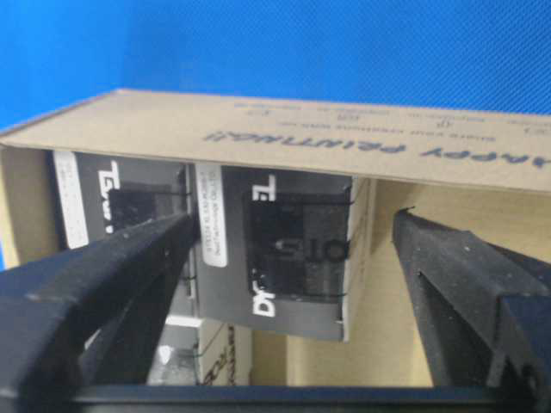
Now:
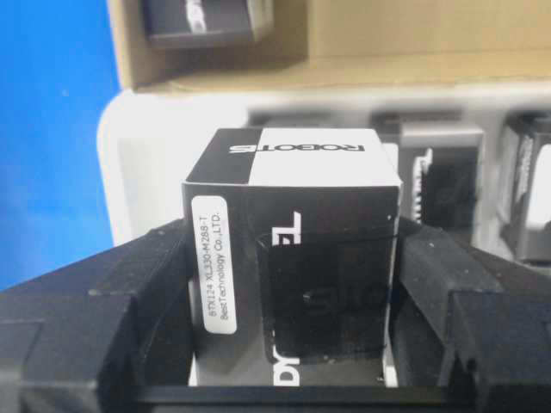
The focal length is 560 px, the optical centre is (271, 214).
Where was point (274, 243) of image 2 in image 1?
moved
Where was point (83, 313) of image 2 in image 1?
on the gripper
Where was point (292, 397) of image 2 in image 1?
on the gripper
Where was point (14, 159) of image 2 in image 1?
out of view
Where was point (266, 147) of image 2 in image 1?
out of view
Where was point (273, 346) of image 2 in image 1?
moved
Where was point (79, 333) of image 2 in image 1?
on the gripper
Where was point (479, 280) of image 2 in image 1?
on the gripper
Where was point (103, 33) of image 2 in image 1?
out of view
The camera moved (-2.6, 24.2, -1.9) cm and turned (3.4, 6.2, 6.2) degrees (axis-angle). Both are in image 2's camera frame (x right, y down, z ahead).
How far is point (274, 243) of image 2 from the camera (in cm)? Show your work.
Same point in image 1: it moved, so can't triangulate
Depth by eye ≈ 12.3 cm
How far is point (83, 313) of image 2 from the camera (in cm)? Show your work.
Same point in image 1: it moves with the camera, so can't triangulate
Depth by eye ≈ 8.3 cm
